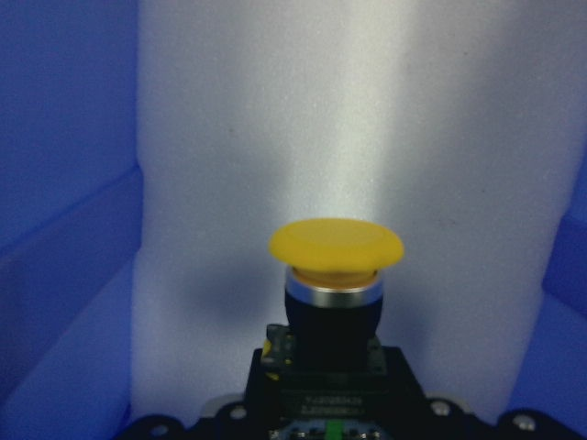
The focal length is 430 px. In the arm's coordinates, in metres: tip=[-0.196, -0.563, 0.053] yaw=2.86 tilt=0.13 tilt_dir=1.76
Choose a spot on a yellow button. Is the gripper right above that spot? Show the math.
Yellow button: at (341, 247)
Where the gripper would land: (326, 373)
Error right in the picture ~ 0.004 m
Error up in the picture ~ 0.052 m
Picture right, in the arm's axes = (cos(yaw), sin(yaw)) = (cos(2.86), sin(2.86)) = (-0.961, 0.278)
Picture up, in the arm's axes = (-sin(yaw), cos(yaw)) = (-0.278, -0.961)
Move = error right * picture right + error up * picture up = 0.004 * (-0.961, 0.278) + 0.052 * (-0.278, -0.961) = (-0.018, -0.049) m
New position = tip + move = (-0.196, -0.563) + (-0.018, -0.049) = (-0.214, -0.612) m
Length of the move = sqrt((-0.018)**2 + (-0.049)**2) = 0.052 m
Lined up (within 0.02 m)? 0.052 >= 0.02, so no
